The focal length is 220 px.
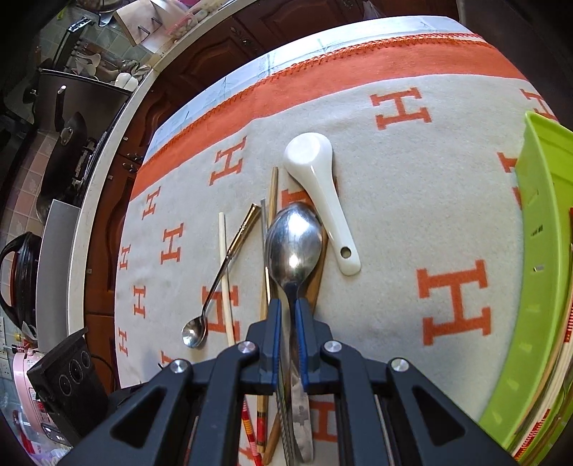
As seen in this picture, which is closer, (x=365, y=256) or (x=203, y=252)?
(x=365, y=256)

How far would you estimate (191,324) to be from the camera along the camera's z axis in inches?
6.92

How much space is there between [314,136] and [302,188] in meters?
0.042

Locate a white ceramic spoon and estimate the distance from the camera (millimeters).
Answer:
[319,194], 136 millimeters

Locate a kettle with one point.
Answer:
(18,280)

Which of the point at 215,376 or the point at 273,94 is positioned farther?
the point at 273,94

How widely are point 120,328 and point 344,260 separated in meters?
0.387

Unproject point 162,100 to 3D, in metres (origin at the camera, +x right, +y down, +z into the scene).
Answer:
(-0.439, -0.516, 0.549)

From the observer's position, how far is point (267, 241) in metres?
0.149

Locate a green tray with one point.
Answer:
(537, 269)

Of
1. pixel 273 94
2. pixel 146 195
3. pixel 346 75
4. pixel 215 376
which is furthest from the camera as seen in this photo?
pixel 146 195

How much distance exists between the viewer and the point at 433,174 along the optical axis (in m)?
0.113

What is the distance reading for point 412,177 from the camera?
0.120 meters

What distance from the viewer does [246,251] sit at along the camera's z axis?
17.1 centimetres

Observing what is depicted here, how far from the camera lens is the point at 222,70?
0.574 meters

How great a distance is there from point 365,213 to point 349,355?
9.0cm

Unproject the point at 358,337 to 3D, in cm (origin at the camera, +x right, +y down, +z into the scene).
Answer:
(4.2, 5.3, 11.7)

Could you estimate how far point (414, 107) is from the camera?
0.412ft

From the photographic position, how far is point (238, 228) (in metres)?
0.181

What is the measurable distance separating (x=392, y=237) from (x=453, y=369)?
3.56 inches

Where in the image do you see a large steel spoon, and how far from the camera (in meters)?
[295,244], 0.136 meters
